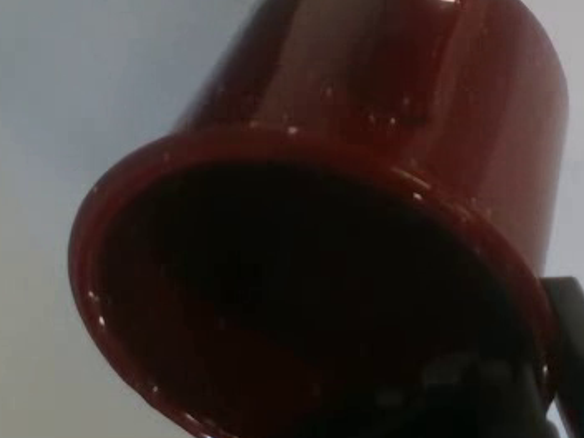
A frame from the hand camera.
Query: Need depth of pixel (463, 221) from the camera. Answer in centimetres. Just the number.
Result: 14.9
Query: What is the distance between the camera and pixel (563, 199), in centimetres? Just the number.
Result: 33.5
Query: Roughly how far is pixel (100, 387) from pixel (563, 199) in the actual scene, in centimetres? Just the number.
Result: 19.9
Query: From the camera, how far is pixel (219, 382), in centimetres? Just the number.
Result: 21.5
